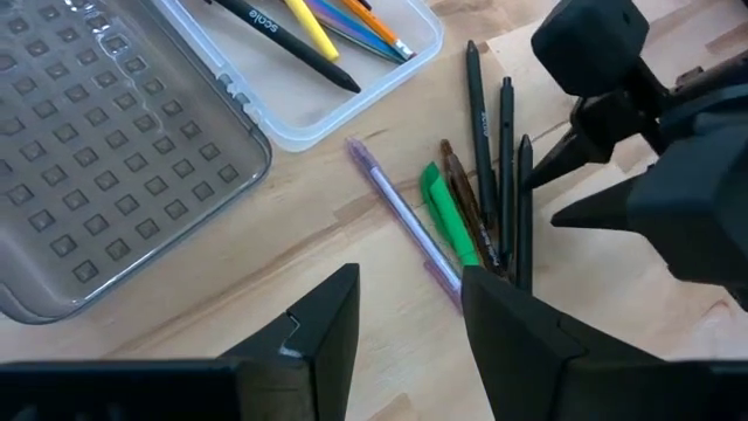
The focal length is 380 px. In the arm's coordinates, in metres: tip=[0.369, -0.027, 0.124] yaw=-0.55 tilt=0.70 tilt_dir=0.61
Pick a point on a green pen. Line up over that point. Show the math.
Green pen: pixel (437, 198)
Spot straight below the gripper: (329, 302)
Error right in the picture ~ 0.064 m
Error up in the picture ~ 0.066 m
Picture right, in the arm's axes = (cos(yaw), sin(yaw)) = (cos(-0.55), sin(-0.55)) = (0.853, -0.523)
Picture up, in the arm's axes = (-sin(yaw), cos(yaw)) = (0.523, 0.853)
Move = error right * picture right + error up * picture up = 0.064 * (0.853, -0.523) + 0.066 * (0.523, 0.853) = (0.089, 0.023) m
Target = tip + move = (0.369, -0.027) + (0.089, 0.023) = (0.458, -0.004) m
Length of the move = sqrt(0.089**2 + 0.023**2) = 0.092 m
Already lined up (within 0.02 m)? 0.092 >= 0.02, so no
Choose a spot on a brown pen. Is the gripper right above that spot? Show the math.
Brown pen: pixel (461, 187)
Spot straight below the gripper: (329, 302)
Error right in the picture ~ 0.082 m
Error up in the picture ~ 0.075 m
Picture right, in the arm's axes = (cos(yaw), sin(yaw)) = (cos(-0.55), sin(-0.55)) = (0.853, -0.523)
Picture up, in the arm's axes = (-sin(yaw), cos(yaw)) = (0.523, 0.853)
Move = error right * picture right + error up * picture up = 0.082 * (0.853, -0.523) + 0.075 * (0.523, 0.853) = (0.109, 0.021) m
Target = tip + move = (0.369, -0.027) + (0.109, 0.021) = (0.478, -0.006) m
Length of the move = sqrt(0.109**2 + 0.021**2) = 0.111 m
Lined up (within 0.02 m)? 0.111 >= 0.02, so no
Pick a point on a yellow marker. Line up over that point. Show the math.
Yellow marker: pixel (331, 56)
Spot straight below the gripper: (329, 302)
Error right in the picture ~ -0.008 m
Error up in the picture ~ 0.156 m
Picture right, in the arm's axes = (cos(yaw), sin(yaw)) = (cos(-0.55), sin(-0.55)) = (0.853, -0.523)
Picture up, in the arm's axes = (-sin(yaw), cos(yaw)) = (0.523, 0.853)
Move = error right * picture right + error up * picture up = -0.008 * (0.853, -0.523) + 0.156 * (0.523, 0.853) = (0.075, 0.137) m
Target = tip + move = (0.369, -0.027) + (0.075, 0.137) = (0.444, 0.110) m
Length of the move = sqrt(0.075**2 + 0.137**2) = 0.156 m
Already lined up (within 0.02 m)? 0.156 >= 0.02, so no
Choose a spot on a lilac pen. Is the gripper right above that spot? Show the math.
Lilac pen: pixel (437, 264)
Spot straight below the gripper: (329, 302)
Error right in the picture ~ 0.065 m
Error up in the picture ~ 0.024 m
Picture right, in the arm's axes = (cos(yaw), sin(yaw)) = (cos(-0.55), sin(-0.55)) = (0.853, -0.523)
Picture up, in the arm's axes = (-sin(yaw), cos(yaw)) = (0.523, 0.853)
Move = error right * picture right + error up * picture up = 0.065 * (0.853, -0.523) + 0.024 * (0.523, 0.853) = (0.068, -0.014) m
Target = tip + move = (0.369, -0.027) + (0.068, -0.014) = (0.437, -0.041) m
Length of the move = sqrt(0.068**2 + (-0.014)**2) = 0.069 m
Lined up (within 0.02 m)? 0.069 >= 0.02, so no
